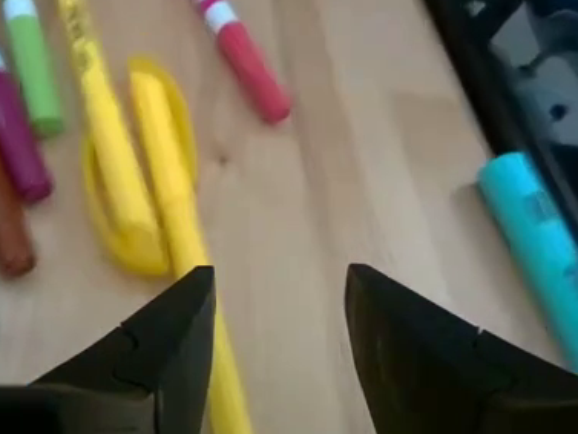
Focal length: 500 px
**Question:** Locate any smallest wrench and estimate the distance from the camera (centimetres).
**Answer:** I can't find the smallest wrench in this picture.

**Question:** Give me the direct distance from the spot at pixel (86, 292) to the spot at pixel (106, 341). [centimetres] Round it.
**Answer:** 7 cm.

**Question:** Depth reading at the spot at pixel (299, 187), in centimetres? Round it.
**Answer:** 18 cm.

